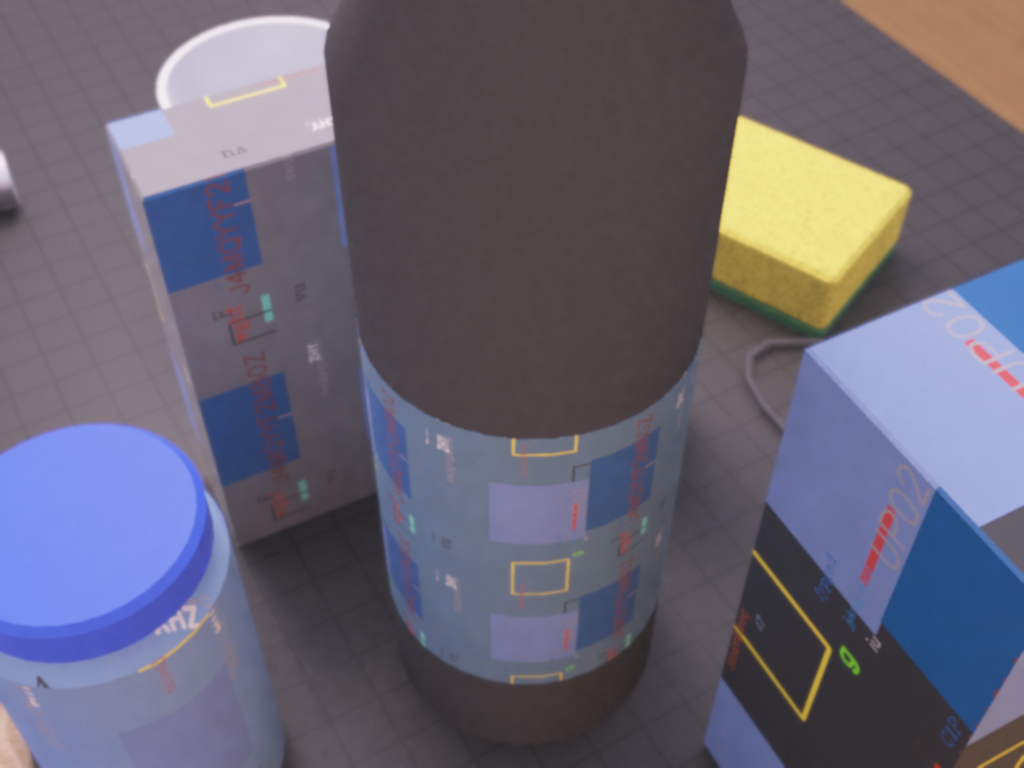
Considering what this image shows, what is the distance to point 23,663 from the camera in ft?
0.967

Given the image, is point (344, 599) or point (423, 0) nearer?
point (423, 0)

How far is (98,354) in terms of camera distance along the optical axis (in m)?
0.520

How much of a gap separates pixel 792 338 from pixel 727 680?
0.198 metres

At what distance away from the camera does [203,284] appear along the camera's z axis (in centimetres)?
36.4

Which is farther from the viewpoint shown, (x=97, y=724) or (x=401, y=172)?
(x=97, y=724)

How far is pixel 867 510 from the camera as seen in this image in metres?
0.268

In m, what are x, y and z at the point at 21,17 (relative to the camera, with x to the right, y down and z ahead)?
(-0.270, -0.201, 0.689)

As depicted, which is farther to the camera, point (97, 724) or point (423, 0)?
point (97, 724)

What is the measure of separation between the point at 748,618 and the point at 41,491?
187mm

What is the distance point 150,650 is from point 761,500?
0.250 metres

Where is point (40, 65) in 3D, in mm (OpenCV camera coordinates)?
(-248, -167, 659)

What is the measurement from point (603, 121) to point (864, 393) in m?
0.080

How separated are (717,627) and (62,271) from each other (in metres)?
0.324

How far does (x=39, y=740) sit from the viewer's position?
321mm

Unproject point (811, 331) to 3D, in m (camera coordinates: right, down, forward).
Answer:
(0.125, -0.022, 0.523)

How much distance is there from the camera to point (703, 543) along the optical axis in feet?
1.501

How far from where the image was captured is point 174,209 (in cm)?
34.1

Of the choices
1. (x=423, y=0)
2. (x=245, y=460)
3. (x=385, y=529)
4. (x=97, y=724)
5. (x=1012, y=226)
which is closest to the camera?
(x=423, y=0)

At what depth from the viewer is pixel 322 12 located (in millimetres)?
694

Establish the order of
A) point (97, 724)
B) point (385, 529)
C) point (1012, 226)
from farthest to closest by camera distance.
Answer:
1. point (1012, 226)
2. point (385, 529)
3. point (97, 724)

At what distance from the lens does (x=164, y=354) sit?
0.520 m

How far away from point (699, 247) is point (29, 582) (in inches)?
6.73
